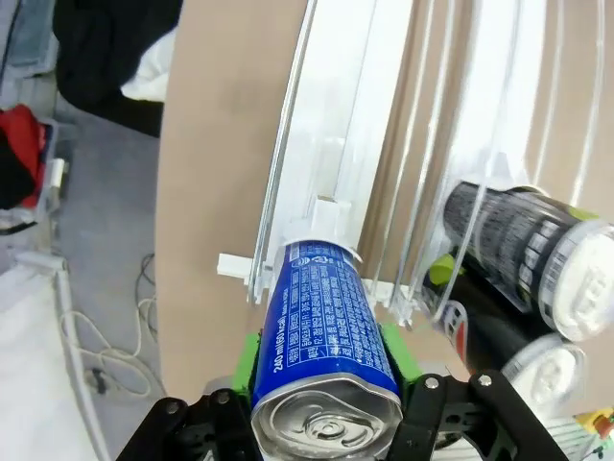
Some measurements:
<question>The point at (128, 208) — depth?</question>
<answer>I'd say 116.4 cm.</answer>
<question>I need to know: is the point at (77, 342) nearer the camera than the point at (473, 45) is?</question>
<answer>No</answer>
<question>Between the point at (460, 60) and the point at (470, 226), what's the distance?</question>
<answer>They're about 12.9 cm apart.</answer>
<question>What depth would a depth sensor at the camera report for the point at (168, 97)?</question>
<answer>Looks like 22.2 cm.</answer>
<question>What is the depth value of the point at (460, 60)?</question>
<answer>Roughly 21.5 cm.</answer>
